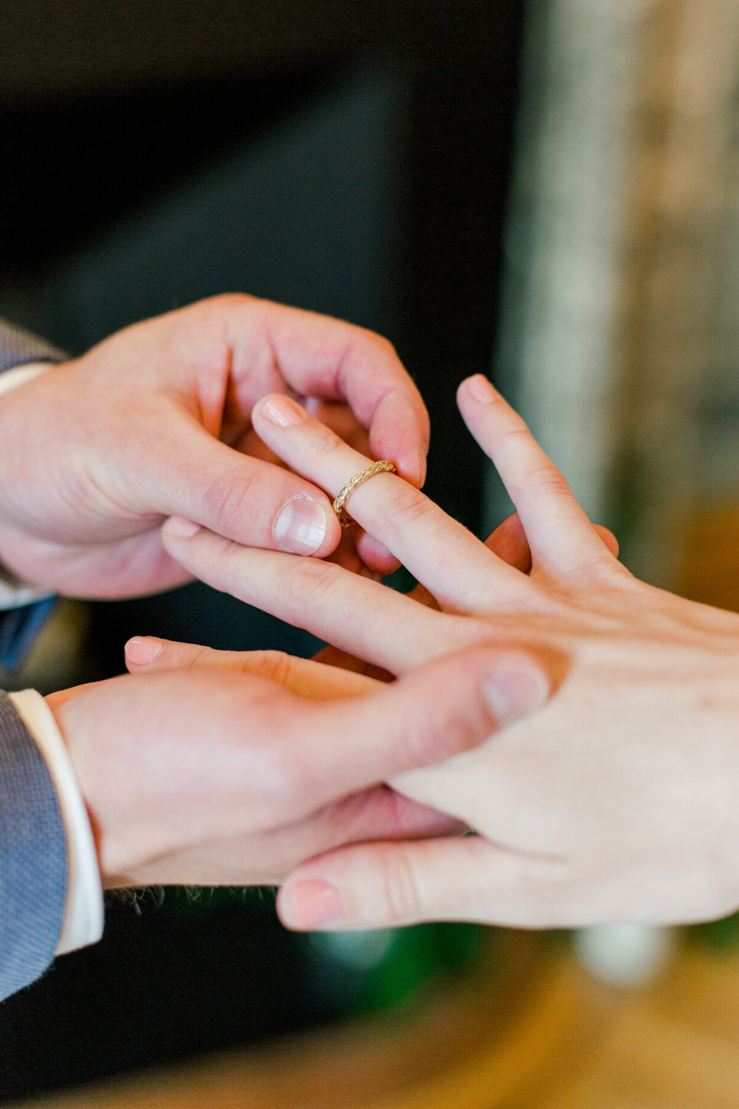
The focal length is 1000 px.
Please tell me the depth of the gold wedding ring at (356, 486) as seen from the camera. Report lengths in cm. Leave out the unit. 31
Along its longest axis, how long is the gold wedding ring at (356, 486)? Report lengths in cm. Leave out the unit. 2
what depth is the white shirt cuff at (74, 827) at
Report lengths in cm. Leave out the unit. 25
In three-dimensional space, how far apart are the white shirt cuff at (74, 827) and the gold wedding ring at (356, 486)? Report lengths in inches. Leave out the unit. 5
